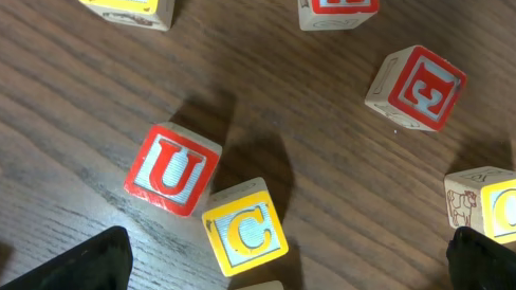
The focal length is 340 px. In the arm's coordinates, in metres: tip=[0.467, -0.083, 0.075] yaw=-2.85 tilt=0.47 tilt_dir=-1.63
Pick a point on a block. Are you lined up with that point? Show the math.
Block: at (240, 220)
Going straight down, the gripper lands at: (263, 203)
Gap right in the image ≈ -0.010 m
Gap up in the image ≈ -0.008 m
Image right, in the arm's axes = (cos(yaw), sin(yaw)) = (cos(-2.85), sin(-2.85)) = (-0.958, -0.287)
Image up, in the arm's axes = (-sin(yaw), cos(yaw)) = (0.287, -0.958)
Move = gap right × image right + gap up × image up = -0.010 × (-0.958, -0.287) + (-0.008) × (0.287, -0.958) = (0.007, 0.011) m
Goal = tip + move = (0.467, -0.083) + (0.007, 0.011) = (0.474, -0.072) m
Distance to move = √(0.007² + 0.011²) = 0.013 m
Lined up (within 0.02 m)? 0.013 < 0.02, so yes
